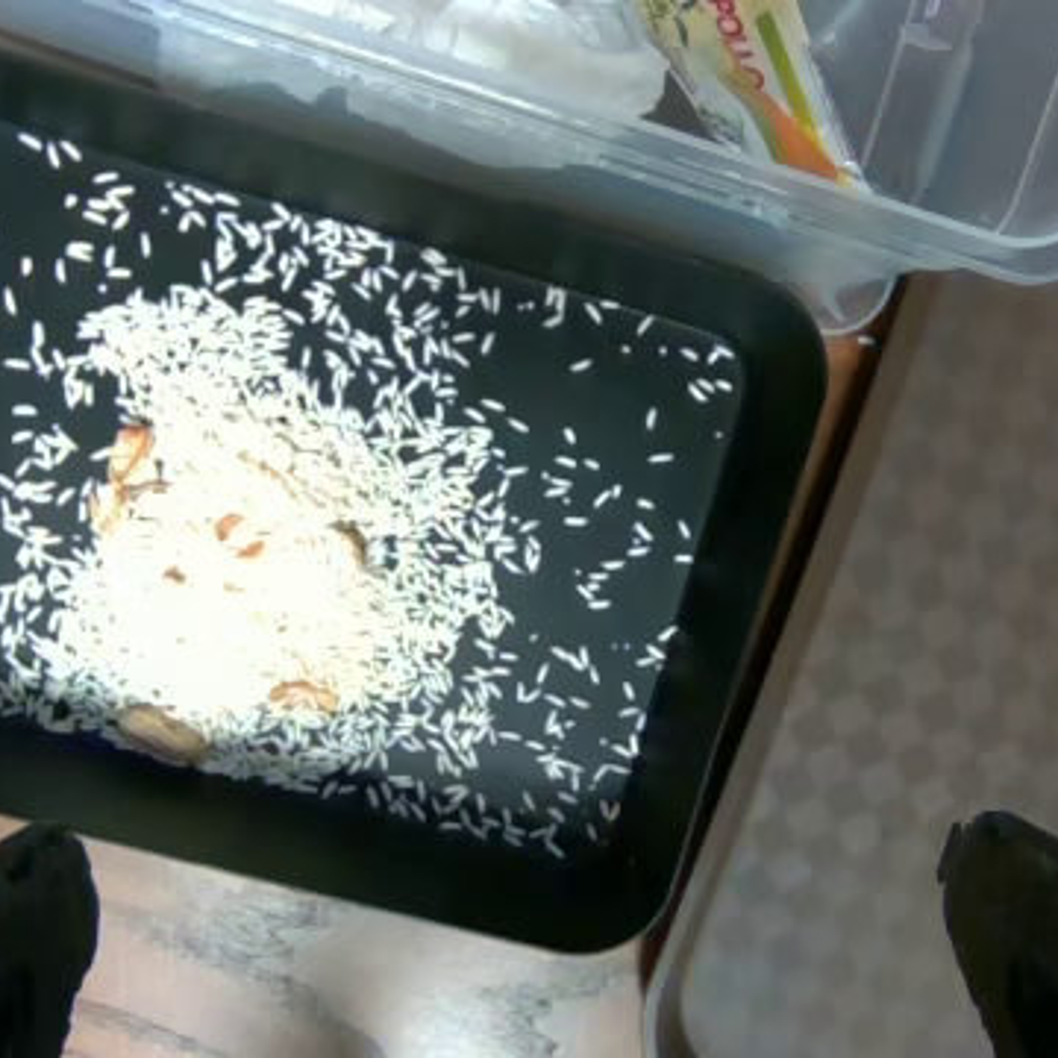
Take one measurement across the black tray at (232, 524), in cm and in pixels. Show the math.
Physical size ≈ 19.4 cm
Edge pixels: (152, 846), (326, 150)
Size in pixels = √((326 − 152)² + (846 − 150)²) = 717 px
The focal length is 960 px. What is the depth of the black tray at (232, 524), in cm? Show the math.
Depth = focal length × physical size / size in pixels = 960 × 19.4 / 717 = 26.0 cm
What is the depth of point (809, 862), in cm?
30.1
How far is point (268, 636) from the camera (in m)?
0.286
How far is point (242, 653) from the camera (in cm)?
28.6
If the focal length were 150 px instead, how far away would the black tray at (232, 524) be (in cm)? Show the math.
Depth = focal length × physical size / size in pixels = 150 × 19.4 / 717 = 4.1 cm
